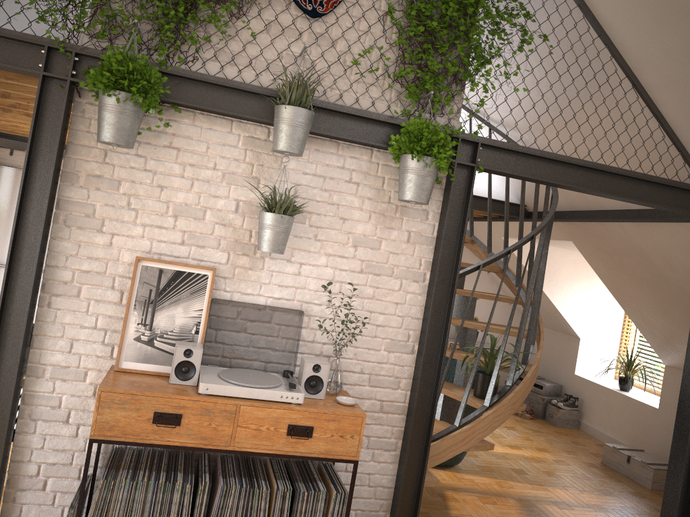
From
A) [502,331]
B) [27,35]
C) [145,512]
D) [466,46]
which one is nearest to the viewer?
[145,512]

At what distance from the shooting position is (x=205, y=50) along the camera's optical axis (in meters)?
3.18

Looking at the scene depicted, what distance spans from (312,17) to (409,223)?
50.0 inches

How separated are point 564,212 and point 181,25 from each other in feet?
13.2

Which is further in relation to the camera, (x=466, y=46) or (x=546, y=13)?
(x=546, y=13)

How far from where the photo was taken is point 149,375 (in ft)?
9.86

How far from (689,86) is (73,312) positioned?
12.0 ft

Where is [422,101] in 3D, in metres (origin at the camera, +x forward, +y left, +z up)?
(3.48, -0.45, 0.77)

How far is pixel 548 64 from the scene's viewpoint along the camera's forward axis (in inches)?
172

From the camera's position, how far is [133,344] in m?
3.03

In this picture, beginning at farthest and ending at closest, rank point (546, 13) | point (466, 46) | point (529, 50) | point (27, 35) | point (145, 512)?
point (546, 13)
point (529, 50)
point (466, 46)
point (27, 35)
point (145, 512)

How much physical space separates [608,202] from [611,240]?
0.55 meters

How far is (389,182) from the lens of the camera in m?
3.44

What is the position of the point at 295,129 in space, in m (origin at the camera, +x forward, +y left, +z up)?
(3.04, 0.25, 0.53)

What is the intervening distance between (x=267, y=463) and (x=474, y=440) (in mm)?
1341

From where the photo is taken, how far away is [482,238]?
8.01 m

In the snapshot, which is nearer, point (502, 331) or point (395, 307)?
point (395, 307)

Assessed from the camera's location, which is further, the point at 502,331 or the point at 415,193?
the point at 502,331

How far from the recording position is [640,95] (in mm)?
3806

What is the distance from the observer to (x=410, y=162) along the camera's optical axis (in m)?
3.21

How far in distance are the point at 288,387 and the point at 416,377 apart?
83cm

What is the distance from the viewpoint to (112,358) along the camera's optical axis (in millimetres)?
3111

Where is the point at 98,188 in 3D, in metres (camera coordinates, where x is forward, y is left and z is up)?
(3.08, 1.27, 0.23)
